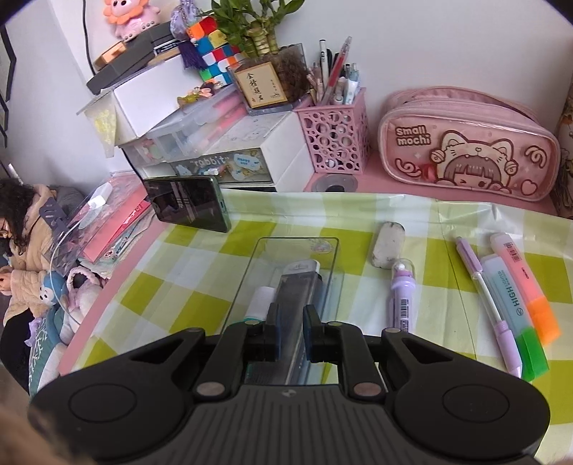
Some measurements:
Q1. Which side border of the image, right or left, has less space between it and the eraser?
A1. Right.

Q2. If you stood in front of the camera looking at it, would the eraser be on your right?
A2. No.

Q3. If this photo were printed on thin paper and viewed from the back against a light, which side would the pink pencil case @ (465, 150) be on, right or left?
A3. Left.

